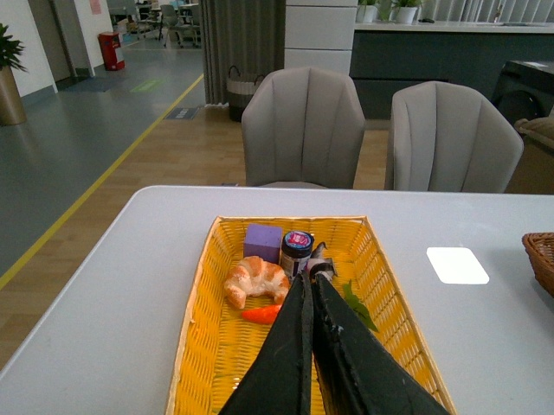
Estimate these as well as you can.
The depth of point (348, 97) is 1.165 meters.
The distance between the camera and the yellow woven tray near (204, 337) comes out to 0.429 meters.
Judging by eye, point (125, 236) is 0.683 meters from the camera.
